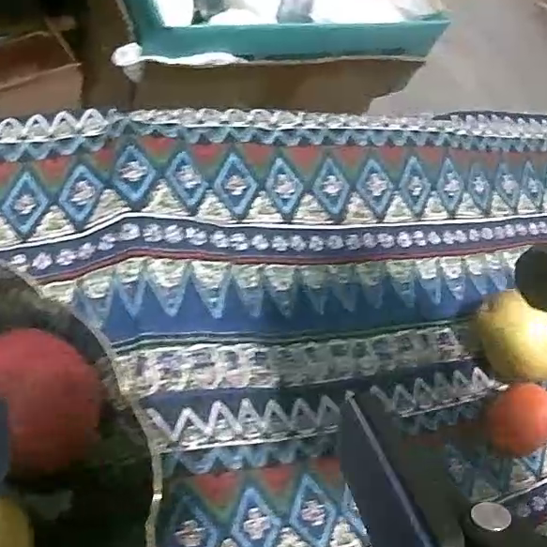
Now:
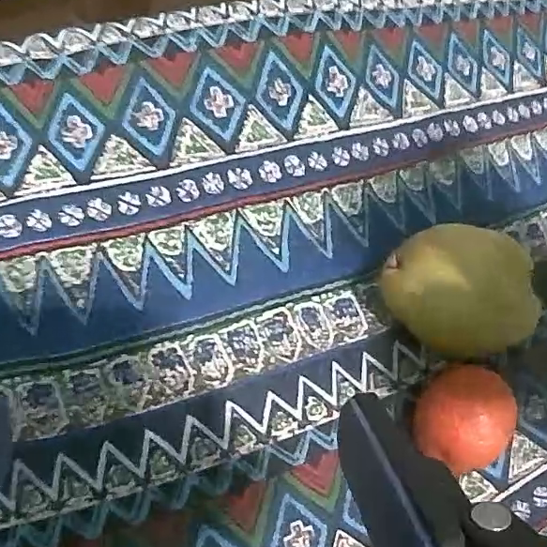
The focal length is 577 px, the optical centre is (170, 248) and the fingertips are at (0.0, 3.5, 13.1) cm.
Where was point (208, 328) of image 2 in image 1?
[361, 335]
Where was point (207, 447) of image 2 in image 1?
[331, 418]
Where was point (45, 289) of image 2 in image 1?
[265, 289]
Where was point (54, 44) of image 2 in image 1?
[271, 120]
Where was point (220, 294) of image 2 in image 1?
[370, 314]
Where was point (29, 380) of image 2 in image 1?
[254, 347]
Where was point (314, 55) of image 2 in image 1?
[439, 163]
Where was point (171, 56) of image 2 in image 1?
[349, 146]
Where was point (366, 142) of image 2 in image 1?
[465, 230]
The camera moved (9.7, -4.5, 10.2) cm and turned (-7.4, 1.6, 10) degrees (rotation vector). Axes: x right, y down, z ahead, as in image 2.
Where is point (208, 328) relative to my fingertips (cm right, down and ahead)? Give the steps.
In image 1: (361, 335)
Lens distortion: too large to triangulate
Estimated depth ≈ 24.7 cm
Right of the camera = (x - centre x) * depth / focal length = (208 - 170) * 24.7 / 577 = 1.6 cm
Down from the camera = (y - centre y) * depth / focal length = (328 - 248) * 24.7 / 577 = 3.4 cm
Offset = (right, down, depth) - fingertips = (1.6, 3.4, 24.7) - (0.0, 3.5, 13.1) = (1.6, -0.1, 11.6) cm
Would closing now pinch that exact spot? no
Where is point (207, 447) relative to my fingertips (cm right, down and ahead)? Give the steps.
In image 1: (331, 418)
Lens distortion: too large to triangulate
Estimated depth ≈ 22.4 cm
Right of the camera ≈ 1.5 cm
Down from the camera ≈ 8.0 cm
Offset = (right, down, depth) - fingertips = (1.5, 8.0, 22.4) - (0.0, 3.5, 13.1) = (1.5, 4.5, 9.3) cm
Would closing now pinch that exact spot? no
